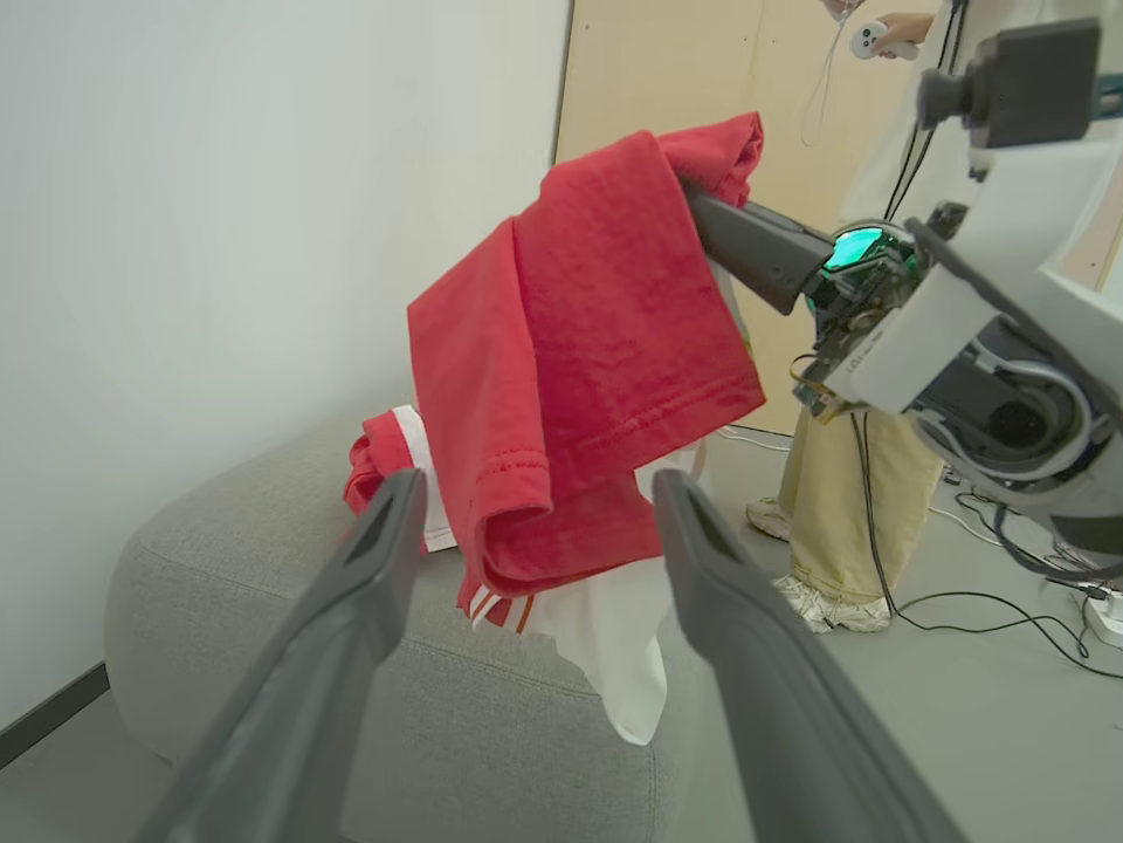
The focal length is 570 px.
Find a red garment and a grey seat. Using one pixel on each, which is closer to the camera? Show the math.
Red garment: pixel (579, 358), depth ≈ 21.2 cm
Grey seat: pixel (496, 762), depth ≈ 44.6 cm
Depths: 21.2 < 44.6
Closer to the camera: red garment
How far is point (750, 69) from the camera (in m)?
1.68
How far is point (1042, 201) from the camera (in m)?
0.13
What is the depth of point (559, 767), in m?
0.44
